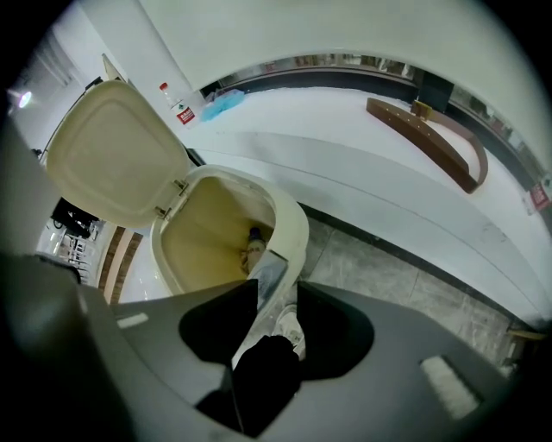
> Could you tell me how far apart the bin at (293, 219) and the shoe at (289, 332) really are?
42 cm
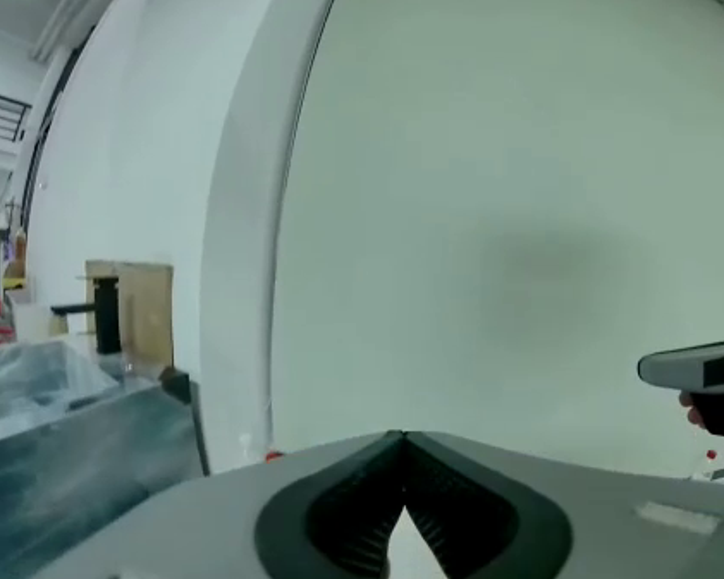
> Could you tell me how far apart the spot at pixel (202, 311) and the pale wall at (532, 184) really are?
72 cm
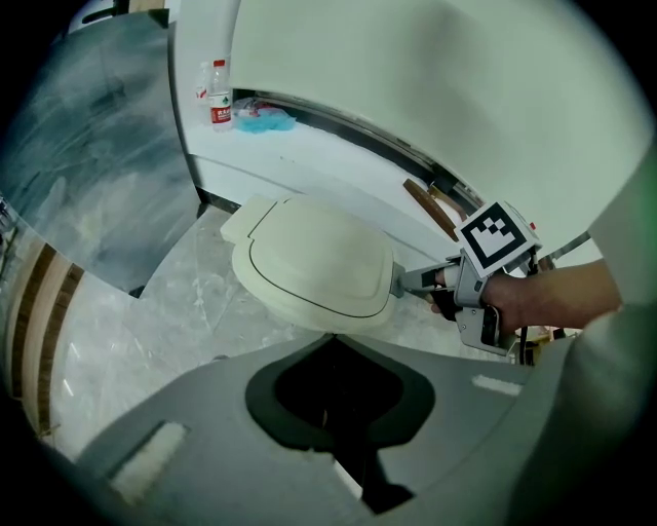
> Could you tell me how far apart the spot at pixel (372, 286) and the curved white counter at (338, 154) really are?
43 cm
